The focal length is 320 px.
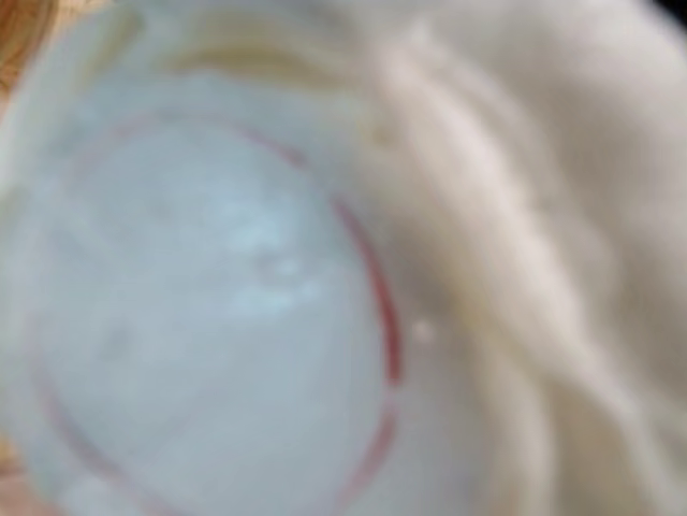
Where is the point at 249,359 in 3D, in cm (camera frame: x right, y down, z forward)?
(-4.3, 3.9, 13.7)

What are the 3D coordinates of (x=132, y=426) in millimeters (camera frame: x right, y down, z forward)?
(-86, 62, 128)

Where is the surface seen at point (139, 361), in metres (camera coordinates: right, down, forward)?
(-0.087, 0.038, 0.134)

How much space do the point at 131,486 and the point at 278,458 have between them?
55 mm

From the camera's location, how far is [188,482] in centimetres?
12.4

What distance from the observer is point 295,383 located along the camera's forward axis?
0.449 feet

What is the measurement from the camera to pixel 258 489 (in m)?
0.126

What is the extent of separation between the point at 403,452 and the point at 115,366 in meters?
0.123

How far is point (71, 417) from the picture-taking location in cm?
12.8

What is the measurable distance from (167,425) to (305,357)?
59 mm

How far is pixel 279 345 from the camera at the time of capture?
0.457 feet

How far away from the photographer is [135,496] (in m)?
0.122

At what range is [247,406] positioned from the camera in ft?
0.435

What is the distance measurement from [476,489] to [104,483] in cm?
14.4

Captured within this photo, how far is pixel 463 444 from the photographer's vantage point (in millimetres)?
136

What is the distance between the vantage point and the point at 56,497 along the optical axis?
120mm
